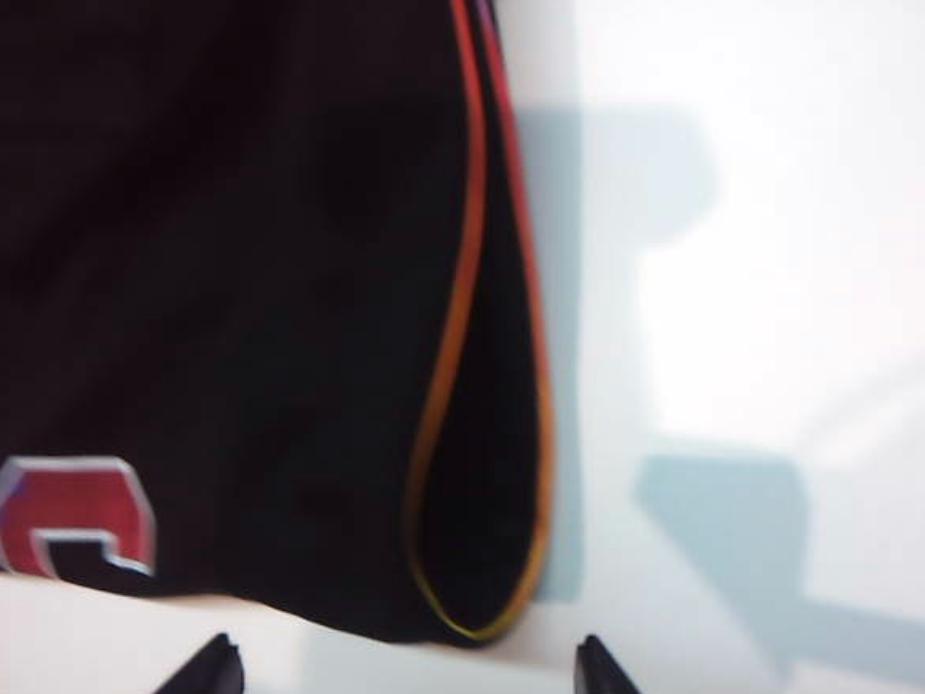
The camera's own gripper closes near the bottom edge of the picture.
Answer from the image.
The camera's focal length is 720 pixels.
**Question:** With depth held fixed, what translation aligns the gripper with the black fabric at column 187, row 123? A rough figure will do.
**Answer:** 0.07 m to the left and 0.04 m up

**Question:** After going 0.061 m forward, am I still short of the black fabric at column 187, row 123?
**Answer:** yes

